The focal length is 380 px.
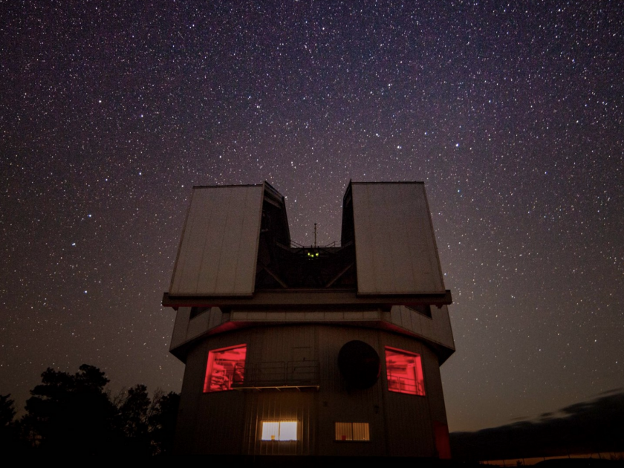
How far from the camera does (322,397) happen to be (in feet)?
56.4

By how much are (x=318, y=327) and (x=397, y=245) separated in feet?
18.5

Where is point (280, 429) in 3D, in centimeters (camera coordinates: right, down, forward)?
(-141, 876, 1691)

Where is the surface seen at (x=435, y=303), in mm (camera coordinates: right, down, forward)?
(5232, 2943, 15953)

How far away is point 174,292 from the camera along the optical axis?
53.2 ft

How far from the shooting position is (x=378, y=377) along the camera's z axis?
59.0ft

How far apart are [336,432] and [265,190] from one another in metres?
11.9

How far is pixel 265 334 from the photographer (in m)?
18.8

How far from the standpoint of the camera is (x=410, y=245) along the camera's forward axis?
17262 millimetres

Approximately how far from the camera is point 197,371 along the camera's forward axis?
20539 mm

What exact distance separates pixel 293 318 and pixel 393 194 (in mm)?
7823

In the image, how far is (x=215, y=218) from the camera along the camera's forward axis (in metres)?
18.0

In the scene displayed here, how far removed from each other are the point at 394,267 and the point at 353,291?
214 centimetres

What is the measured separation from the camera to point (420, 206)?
18385 mm

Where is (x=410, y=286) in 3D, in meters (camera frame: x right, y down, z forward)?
(4.23, 2.25, 16.20)

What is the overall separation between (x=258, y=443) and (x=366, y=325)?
7.35 m

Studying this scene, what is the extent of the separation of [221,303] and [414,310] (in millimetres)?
11177

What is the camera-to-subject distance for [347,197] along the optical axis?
816 inches
